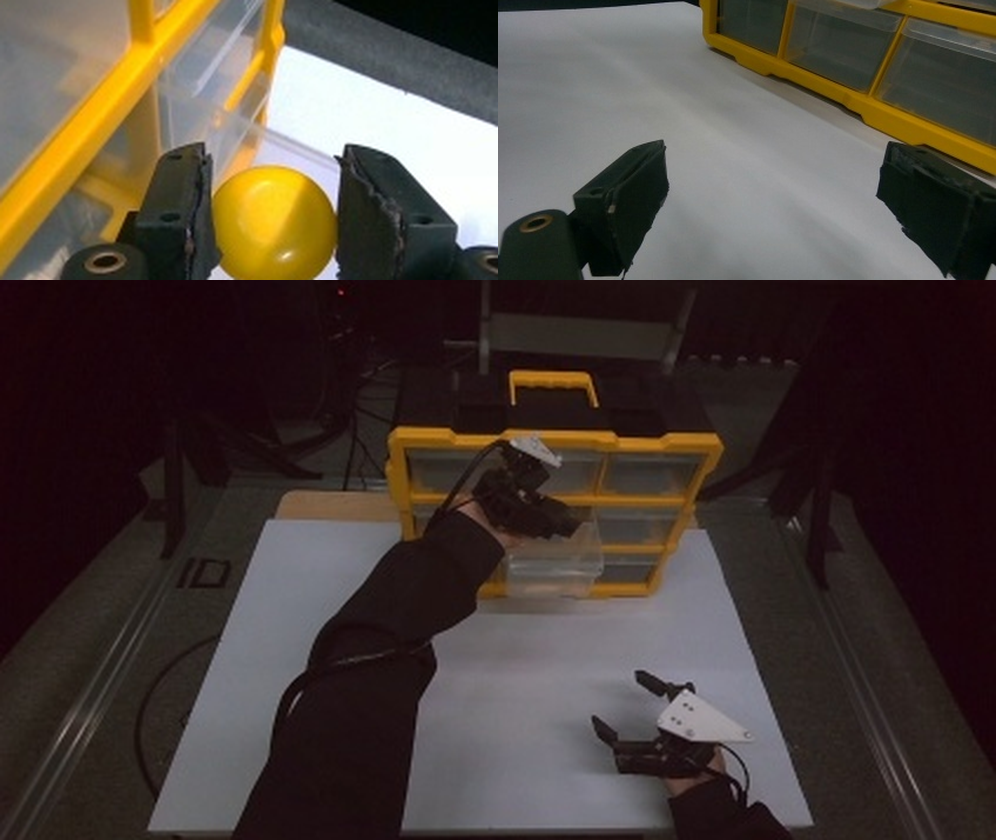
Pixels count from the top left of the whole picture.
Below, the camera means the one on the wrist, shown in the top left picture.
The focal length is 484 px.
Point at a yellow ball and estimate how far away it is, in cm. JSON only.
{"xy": [274, 227], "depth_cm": 8.8}
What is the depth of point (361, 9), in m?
1.381
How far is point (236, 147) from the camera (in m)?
0.167
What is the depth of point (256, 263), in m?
0.087
